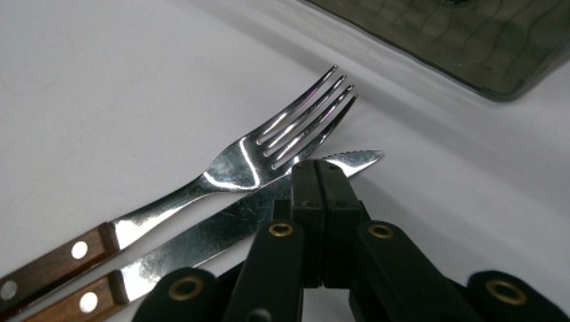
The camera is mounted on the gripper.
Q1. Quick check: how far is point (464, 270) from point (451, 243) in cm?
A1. Around 0.9 centimetres.

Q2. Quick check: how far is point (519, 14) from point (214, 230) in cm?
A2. Around 12.1 centimetres.

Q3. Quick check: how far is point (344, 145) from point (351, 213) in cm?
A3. Around 5.0 centimetres.

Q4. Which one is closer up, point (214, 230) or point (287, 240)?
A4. point (287, 240)

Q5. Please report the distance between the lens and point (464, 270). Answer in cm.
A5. Around 9.6 centimetres.

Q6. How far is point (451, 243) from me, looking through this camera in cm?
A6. Point (451, 243) sits about 9.9 centimetres away.

